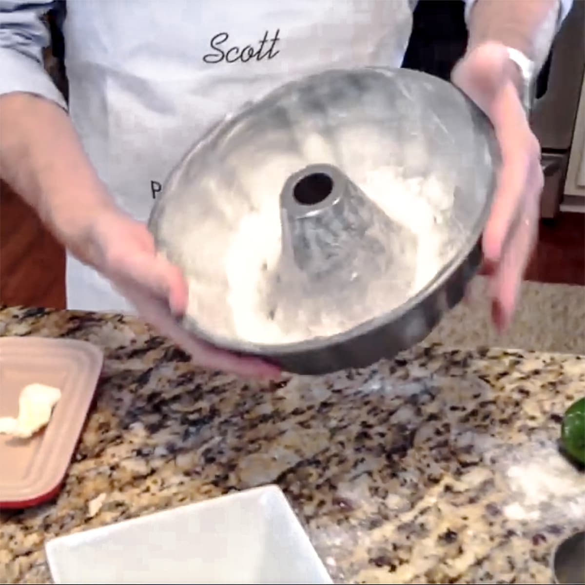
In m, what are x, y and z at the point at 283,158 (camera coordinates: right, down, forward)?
(-0.01, -0.09, 0.61)

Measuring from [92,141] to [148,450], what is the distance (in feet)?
1.08

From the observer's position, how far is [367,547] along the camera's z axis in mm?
521

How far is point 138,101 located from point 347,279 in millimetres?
319

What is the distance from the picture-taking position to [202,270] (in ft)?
1.86

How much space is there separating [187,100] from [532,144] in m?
0.33

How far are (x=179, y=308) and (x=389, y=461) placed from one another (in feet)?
0.58

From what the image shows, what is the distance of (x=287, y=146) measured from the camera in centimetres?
60

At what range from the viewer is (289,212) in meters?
0.53

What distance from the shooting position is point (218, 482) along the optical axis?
58cm

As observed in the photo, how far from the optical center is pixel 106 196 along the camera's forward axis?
2.00 ft

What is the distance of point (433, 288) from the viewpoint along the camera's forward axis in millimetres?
460

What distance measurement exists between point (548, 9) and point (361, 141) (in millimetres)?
207

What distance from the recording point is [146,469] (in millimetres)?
586

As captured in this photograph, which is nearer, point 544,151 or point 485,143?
point 485,143

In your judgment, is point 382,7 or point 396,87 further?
point 382,7

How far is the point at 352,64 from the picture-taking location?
77 centimetres

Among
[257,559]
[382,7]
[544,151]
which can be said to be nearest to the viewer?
[257,559]

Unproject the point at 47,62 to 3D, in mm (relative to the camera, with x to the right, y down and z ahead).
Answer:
(-450, -423, 1694)

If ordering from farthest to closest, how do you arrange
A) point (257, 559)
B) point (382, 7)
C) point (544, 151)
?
1. point (544, 151)
2. point (382, 7)
3. point (257, 559)

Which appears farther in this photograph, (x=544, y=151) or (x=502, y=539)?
(x=544, y=151)

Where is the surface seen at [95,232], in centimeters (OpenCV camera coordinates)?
(-12, -4, 56)

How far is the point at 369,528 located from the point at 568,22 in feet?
4.72
